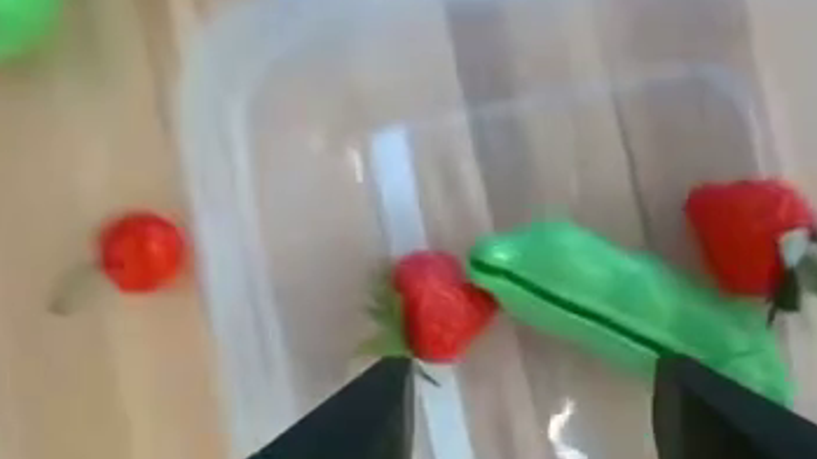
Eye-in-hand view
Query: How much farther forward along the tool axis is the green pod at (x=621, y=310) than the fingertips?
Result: ~8.6 cm
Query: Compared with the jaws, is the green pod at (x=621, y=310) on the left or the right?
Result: right
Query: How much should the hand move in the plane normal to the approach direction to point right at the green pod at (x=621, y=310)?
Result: 2.9 cm to the right, 2.7 cm down
